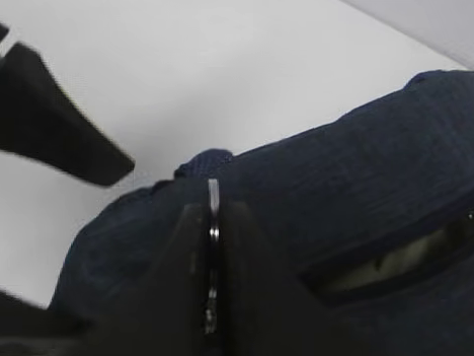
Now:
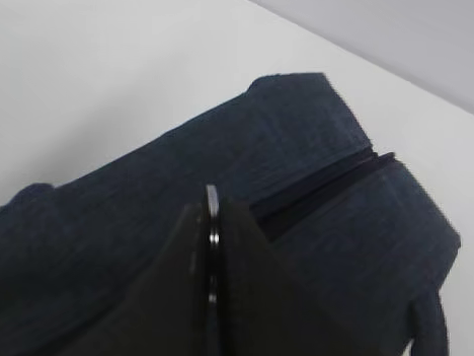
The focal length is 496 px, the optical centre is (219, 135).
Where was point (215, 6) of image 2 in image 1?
[306, 7]
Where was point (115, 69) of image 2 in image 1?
[206, 68]
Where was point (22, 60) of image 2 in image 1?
[116, 56]
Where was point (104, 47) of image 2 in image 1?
[195, 45]
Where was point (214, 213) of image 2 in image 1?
on the gripper
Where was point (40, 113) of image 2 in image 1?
[132, 109]
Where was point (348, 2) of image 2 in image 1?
[453, 6]
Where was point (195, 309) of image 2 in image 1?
on the gripper
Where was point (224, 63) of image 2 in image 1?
[316, 66]
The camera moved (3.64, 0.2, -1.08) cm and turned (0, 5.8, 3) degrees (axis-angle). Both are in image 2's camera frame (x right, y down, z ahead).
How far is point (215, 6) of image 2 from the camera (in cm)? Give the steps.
Match in image 1: (306, 7)
Lens distortion: small
Corrected for the turn = (306, 7) rotated by (0, -5.8, -3) degrees = (248, 5)
Parallax in x = 248 - 215 = 33 px
Pixels from centre = 248 - 219 = 29 px
Depth = (focal length * move right - pixels from centre * move ahead) / parallax = (496 * 3.64 - 29 * (-1.08)) / 33 = (1805.44 - (-31.32)) / 33 = 1836.76 / 33 = 55.7 cm
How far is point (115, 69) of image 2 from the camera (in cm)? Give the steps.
Match in image 1: (206, 68)
Lens distortion: small
Corrected for the turn = (206, 68) rotated by (0, -5.8, -3) degrees = (152, 70)
Parallax in x = 152 - 115 = 37 px
Pixels from centre = 152 - 219 = -67 px
Depth = (focal length * move right - pixels from centre * move ahead) / parallax = (496 * 3.64 - (-67) * (-1.08)) / 37 = (1805.44 - 72.36) / 37 = 1733.08 / 37 = 46.8 cm
